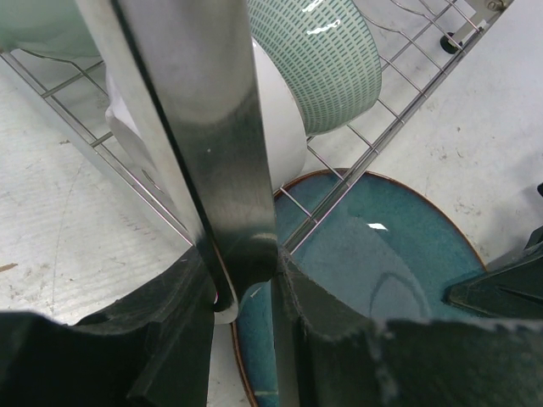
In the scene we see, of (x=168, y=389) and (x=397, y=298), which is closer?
(x=168, y=389)

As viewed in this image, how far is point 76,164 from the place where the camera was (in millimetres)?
243

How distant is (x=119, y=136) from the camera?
0.172m

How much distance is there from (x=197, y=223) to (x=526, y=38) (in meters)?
0.542

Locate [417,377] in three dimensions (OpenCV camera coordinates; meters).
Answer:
(0.012, 0.014, 0.030)

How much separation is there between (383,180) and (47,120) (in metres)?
0.256

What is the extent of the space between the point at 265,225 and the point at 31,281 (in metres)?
0.192

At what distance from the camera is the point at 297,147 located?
0.548ft

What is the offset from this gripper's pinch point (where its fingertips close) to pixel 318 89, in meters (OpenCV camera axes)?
(0.036, -0.076, 0.038)

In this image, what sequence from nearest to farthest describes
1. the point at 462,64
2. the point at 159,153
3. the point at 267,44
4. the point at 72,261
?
1. the point at 159,153
2. the point at 267,44
3. the point at 72,261
4. the point at 462,64

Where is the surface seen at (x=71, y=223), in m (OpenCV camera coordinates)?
(-0.129, 0.013, 0.230)

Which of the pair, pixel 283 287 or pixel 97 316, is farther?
pixel 283 287

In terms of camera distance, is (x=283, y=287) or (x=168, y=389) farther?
(x=283, y=287)

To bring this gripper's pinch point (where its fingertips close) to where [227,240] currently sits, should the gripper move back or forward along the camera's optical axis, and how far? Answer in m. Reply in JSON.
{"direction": "back", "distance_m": 0.066}

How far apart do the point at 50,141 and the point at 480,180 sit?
1.207ft

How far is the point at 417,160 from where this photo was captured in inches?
13.37

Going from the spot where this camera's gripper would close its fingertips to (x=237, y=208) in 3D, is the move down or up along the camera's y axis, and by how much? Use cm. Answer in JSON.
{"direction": "up", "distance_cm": 1.8}

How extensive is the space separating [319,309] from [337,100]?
139 millimetres

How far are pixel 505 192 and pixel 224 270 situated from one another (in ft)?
1.183

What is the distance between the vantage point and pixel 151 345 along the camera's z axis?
59mm

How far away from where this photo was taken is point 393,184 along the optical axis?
306 millimetres

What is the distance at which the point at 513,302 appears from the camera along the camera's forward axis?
10.72 inches

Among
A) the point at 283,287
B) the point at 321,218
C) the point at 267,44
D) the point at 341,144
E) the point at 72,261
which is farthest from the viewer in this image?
the point at 341,144

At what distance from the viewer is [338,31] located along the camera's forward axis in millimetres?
177

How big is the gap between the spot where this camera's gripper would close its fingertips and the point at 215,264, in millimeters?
61

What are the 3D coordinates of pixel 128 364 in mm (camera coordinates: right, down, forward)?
(-20, 22, 50)

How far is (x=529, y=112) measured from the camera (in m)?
0.414
